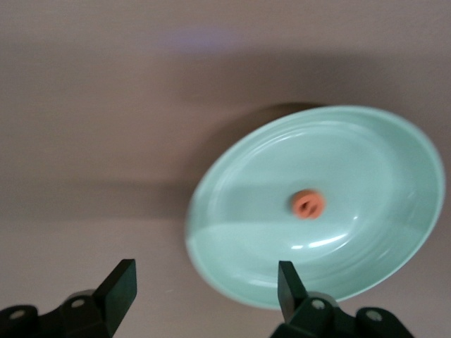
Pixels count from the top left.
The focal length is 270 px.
| distance from fingertips to the green plate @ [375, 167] | 5.9 inches |
